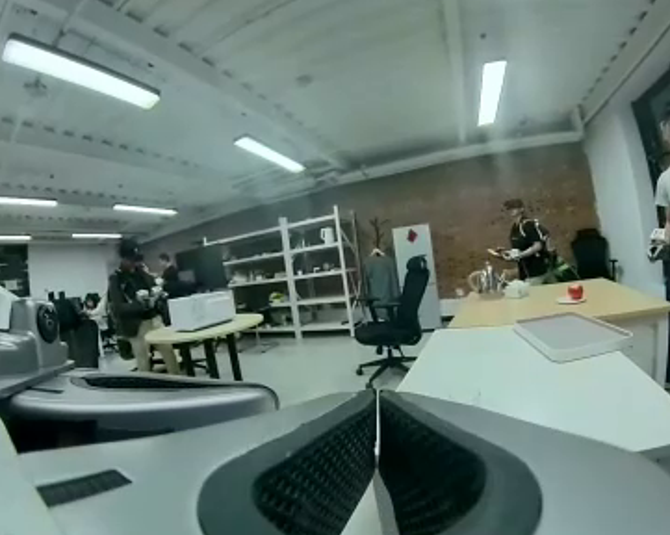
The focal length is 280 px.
Need depth of the flat tray @ (574, 335) from the camera.
Options: 0.67 meters | 0.32 meters
0.67 meters
Depth reading at the surface at (427, 201)?
Options: 5.81 meters | 4.15 meters
4.15 meters
Would you say the bench @ (529, 392) is behind the surface at (227, 322), depth-wise, from the camera's view?
Options: No | Yes
No
Verify: the surface at (271, 379) has smaller depth from the camera than the surface at (156, 64).
Options: Yes | No
No
The surface at (318, 363) is less than 1 meter from camera, true?
Options: Yes | No
No
Camera-to-surface at (574, 233) range?
Options: 1.50 meters | 0.71 meters | 3.17 meters | 0.34 meters
3.17 meters
